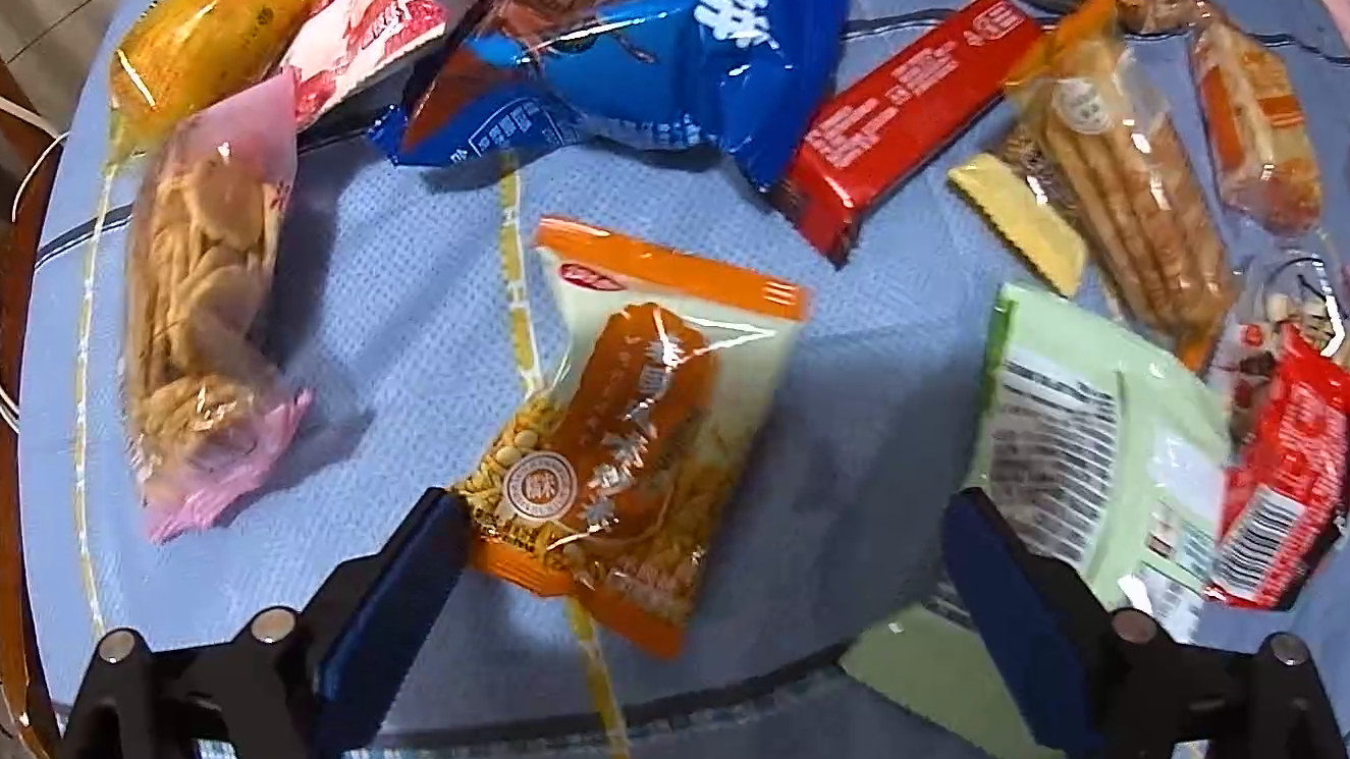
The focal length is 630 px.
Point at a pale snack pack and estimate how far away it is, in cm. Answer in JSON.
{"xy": [604, 485], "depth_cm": 12.0}
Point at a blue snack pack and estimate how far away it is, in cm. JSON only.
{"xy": [717, 44], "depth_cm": 11.9}
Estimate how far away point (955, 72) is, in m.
0.15
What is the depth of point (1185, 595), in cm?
9.8
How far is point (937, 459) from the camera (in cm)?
13.6
